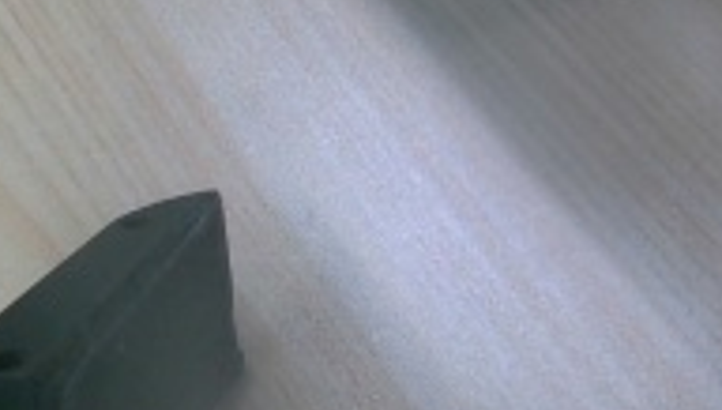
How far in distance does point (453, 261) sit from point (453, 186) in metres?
0.01

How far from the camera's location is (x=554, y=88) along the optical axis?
0.15m

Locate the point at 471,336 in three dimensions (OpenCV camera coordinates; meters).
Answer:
(0.018, 0.022, 0.133)

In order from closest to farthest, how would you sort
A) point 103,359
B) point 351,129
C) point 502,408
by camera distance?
1. point 103,359
2. point 502,408
3. point 351,129

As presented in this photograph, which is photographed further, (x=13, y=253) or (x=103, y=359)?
(x=13, y=253)

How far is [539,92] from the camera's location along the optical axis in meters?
0.15

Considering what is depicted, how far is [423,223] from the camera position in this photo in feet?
0.47

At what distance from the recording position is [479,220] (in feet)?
0.47

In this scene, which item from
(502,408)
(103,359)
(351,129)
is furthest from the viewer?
(351,129)

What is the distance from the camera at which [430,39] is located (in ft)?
0.53

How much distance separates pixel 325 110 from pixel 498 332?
0.179 ft

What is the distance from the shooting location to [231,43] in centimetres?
16.9

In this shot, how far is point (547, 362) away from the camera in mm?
129

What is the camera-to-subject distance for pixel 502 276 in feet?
0.45

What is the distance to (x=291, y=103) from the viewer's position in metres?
0.16

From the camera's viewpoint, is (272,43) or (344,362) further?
(272,43)

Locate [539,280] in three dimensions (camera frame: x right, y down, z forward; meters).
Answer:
(0.030, 0.013, 0.136)

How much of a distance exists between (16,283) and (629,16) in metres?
0.12

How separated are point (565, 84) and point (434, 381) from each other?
6.2 cm

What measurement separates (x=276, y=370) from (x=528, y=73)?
0.235 feet

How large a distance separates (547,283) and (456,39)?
0.06m

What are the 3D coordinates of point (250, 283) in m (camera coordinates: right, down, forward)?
(-0.018, 0.013, 0.144)

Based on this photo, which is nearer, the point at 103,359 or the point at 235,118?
the point at 103,359
